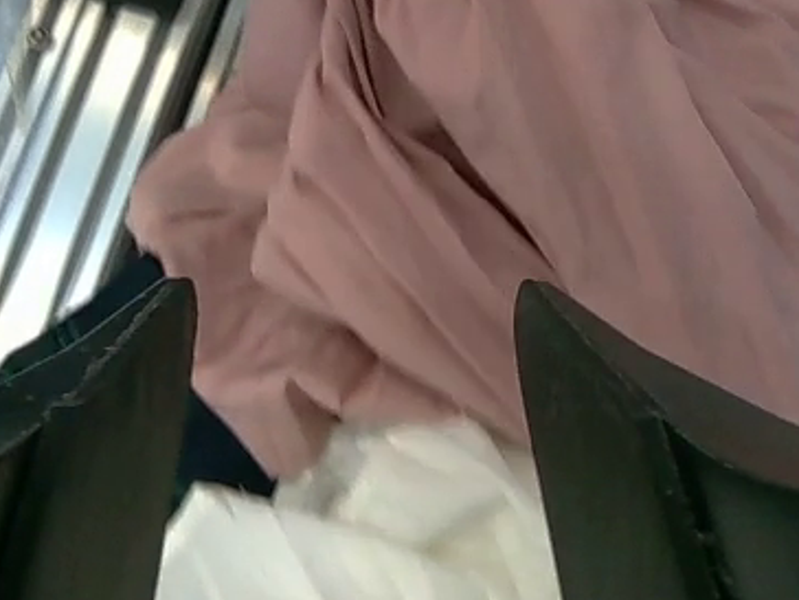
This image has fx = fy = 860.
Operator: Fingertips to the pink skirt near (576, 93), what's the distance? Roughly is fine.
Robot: Roughly 5 inches.
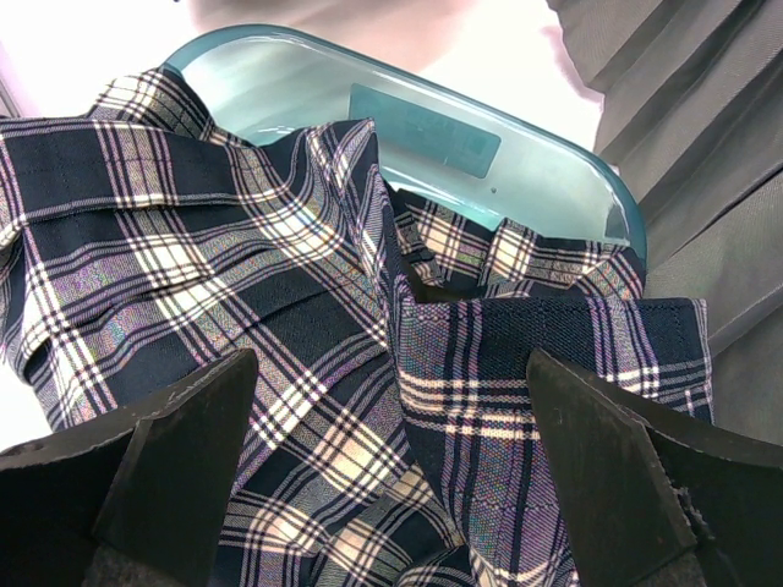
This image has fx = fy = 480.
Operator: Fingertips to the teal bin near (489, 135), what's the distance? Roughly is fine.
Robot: Roughly 11 inches.
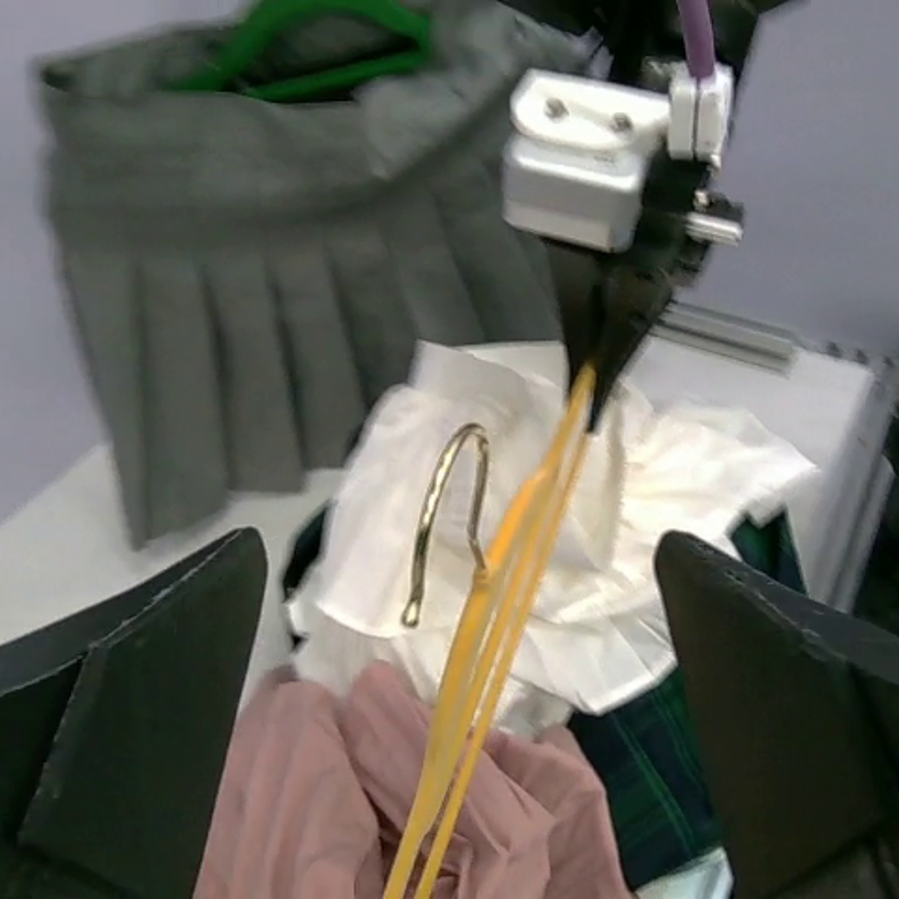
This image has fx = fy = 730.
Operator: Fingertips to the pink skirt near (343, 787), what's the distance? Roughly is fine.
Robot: Roughly 11 inches.
